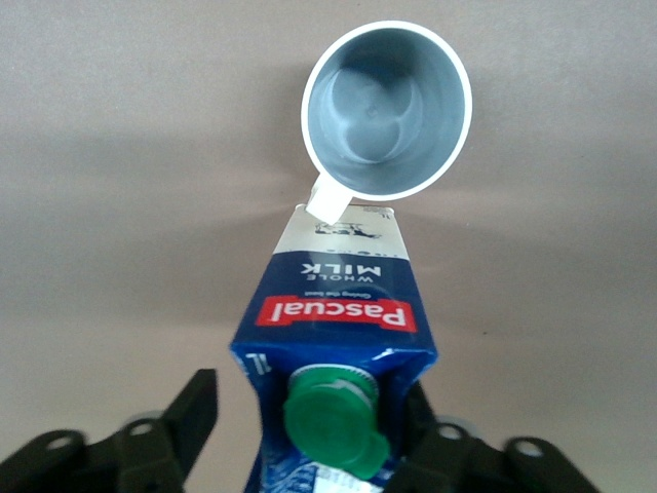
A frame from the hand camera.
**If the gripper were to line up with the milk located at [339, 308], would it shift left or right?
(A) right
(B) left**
A

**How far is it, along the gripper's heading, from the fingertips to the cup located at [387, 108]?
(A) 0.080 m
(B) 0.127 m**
B

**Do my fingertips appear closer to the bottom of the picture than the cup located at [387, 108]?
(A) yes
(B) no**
A

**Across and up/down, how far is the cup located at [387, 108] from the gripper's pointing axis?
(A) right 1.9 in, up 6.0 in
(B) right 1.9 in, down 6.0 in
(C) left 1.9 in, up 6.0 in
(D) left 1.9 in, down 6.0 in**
A

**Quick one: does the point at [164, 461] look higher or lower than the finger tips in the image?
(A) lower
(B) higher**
A

